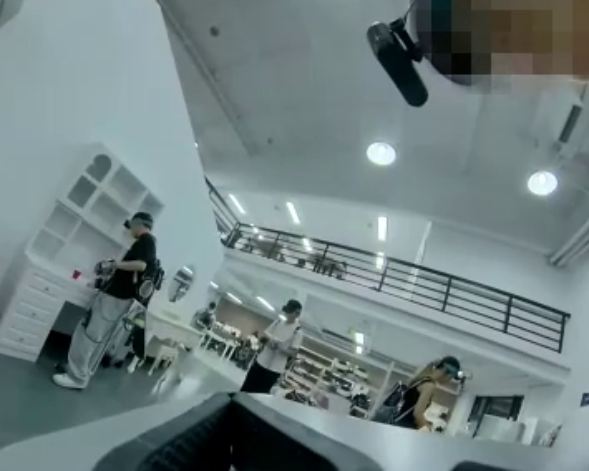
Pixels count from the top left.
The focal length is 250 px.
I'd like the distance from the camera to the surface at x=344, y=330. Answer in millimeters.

roughly 5409 mm

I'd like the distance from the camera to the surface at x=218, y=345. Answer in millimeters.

roughly 4916 mm

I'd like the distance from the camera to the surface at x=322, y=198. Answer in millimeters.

roughly 6370 mm

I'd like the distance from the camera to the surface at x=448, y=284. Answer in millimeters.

roughly 4678 mm

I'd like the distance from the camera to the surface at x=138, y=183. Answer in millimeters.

roughly 2164 mm

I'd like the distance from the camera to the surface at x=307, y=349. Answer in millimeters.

roughly 4891 mm

